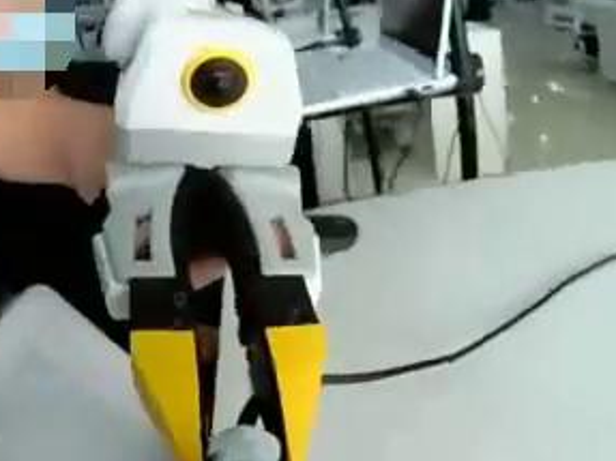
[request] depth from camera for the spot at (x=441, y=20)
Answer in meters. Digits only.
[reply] 0.52
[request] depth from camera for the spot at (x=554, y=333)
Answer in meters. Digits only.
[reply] 0.37
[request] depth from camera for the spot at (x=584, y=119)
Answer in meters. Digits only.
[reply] 2.67
